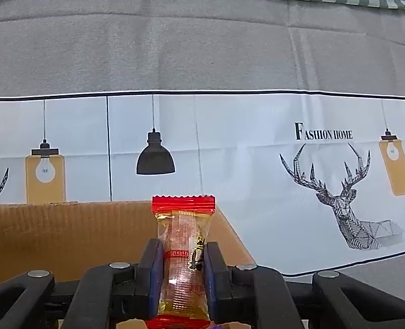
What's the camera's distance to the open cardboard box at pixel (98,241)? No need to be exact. Close to 0.36 m.
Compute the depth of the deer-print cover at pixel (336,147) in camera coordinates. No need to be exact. 0.62 m or so.
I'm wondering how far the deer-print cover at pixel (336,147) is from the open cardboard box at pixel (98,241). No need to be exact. It's about 0.44 m.
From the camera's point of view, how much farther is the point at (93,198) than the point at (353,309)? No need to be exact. About 0.46 m.
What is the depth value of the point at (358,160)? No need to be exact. It's roughly 0.63 m from the lens.
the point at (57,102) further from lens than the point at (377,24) no
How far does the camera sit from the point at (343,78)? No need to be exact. Close to 0.65 m.
